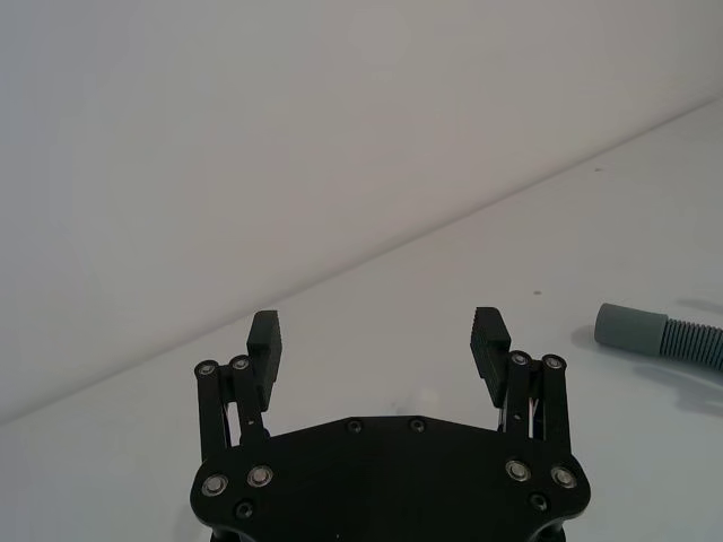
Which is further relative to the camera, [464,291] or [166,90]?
[464,291]

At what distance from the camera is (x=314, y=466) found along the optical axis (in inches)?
4.02

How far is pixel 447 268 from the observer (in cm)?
40.3

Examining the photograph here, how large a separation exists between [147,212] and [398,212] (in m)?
0.23

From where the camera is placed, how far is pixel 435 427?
112mm

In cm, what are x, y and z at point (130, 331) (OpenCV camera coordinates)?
(-18.7, 4.8, 36.0)

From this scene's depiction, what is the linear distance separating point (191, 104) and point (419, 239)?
244 mm

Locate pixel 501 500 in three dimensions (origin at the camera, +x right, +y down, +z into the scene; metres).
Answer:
(0.030, 0.049, 0.094)

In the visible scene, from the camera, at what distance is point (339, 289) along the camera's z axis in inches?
15.33

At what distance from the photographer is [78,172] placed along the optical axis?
0.29m

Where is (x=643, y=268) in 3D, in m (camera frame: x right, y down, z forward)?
(0.239, -0.003, 0.373)

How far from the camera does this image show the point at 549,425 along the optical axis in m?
0.12

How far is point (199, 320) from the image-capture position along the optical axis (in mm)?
387

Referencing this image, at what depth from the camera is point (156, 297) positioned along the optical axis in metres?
0.36

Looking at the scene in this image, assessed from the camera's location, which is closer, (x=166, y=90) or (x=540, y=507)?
(x=540, y=507)

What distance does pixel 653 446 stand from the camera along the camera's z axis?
0.776 ft

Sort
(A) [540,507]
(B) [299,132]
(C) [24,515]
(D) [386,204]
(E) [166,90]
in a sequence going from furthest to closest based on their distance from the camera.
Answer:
(D) [386,204] → (B) [299,132] → (E) [166,90] → (C) [24,515] → (A) [540,507]

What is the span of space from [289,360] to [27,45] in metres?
0.25

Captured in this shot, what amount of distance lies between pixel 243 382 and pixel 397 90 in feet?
1.08

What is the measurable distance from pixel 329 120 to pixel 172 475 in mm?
285

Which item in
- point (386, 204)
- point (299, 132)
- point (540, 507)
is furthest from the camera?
point (386, 204)

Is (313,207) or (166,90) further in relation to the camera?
(313,207)

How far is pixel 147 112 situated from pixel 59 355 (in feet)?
0.65
